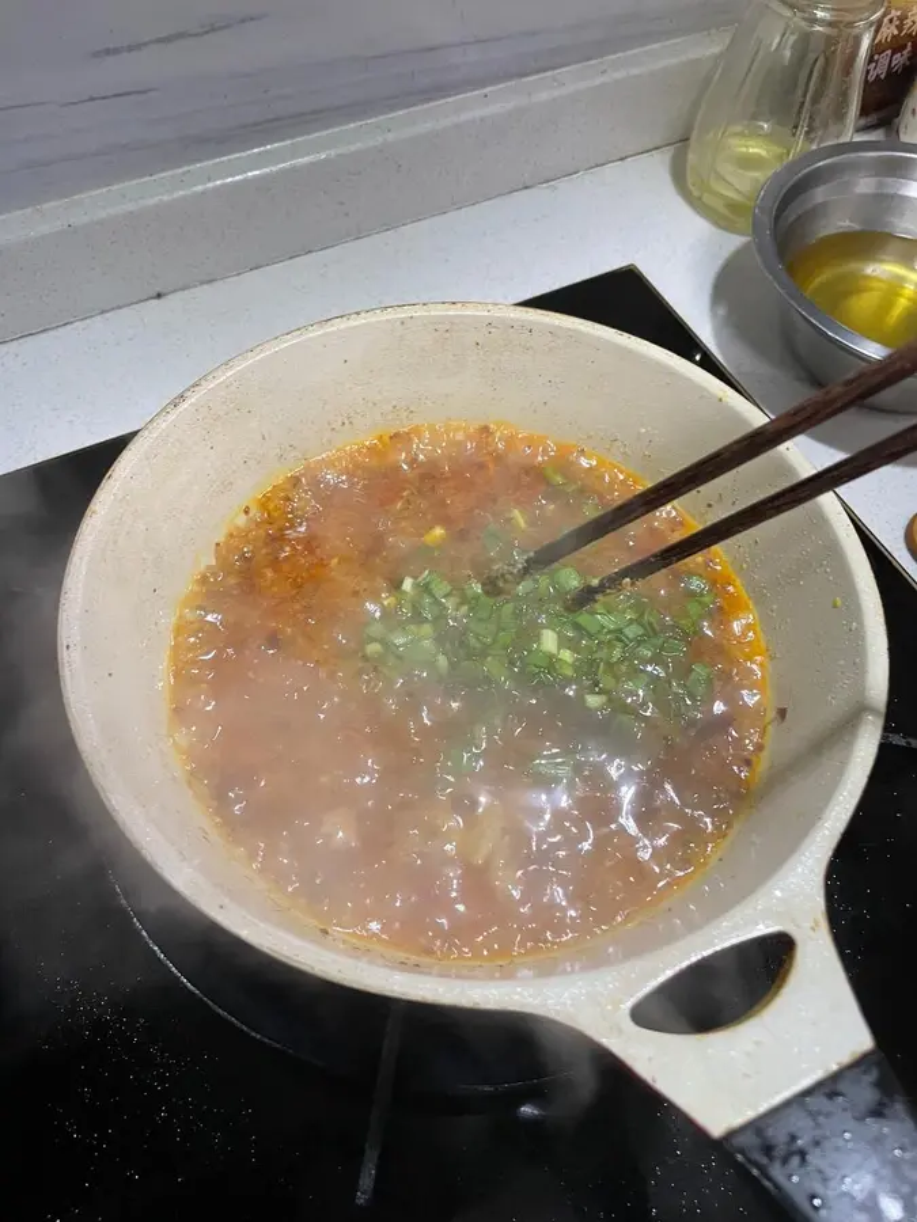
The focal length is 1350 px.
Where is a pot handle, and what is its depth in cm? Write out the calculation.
Location: (747, 1044)
Opposite edges: (568, 1020), (859, 1009)
Apparent size = √((859 − 568)² + (1020 − 1009)²) = 291 px
Real size ≈ 7.0 cm
Distance = focal length × real size ÷ apparent size = 1350 × 7.0 ÷ 291 = 32.5 cm
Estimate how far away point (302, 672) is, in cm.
43.7
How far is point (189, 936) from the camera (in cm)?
41.8
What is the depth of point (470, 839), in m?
0.409
